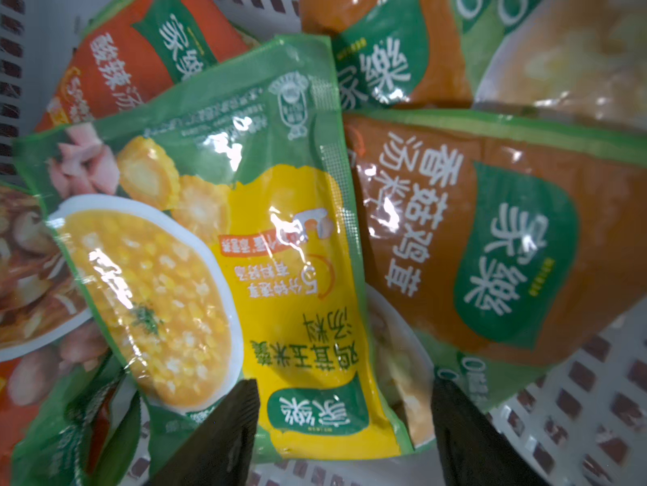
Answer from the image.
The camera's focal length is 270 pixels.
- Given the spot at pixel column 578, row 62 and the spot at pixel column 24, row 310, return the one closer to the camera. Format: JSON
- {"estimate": "spot at pixel column 578, row 62"}
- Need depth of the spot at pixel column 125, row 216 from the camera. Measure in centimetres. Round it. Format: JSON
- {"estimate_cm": 11}
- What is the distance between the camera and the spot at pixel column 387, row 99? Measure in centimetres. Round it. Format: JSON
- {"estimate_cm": 8}
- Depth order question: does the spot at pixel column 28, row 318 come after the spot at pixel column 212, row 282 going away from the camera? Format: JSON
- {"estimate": true}
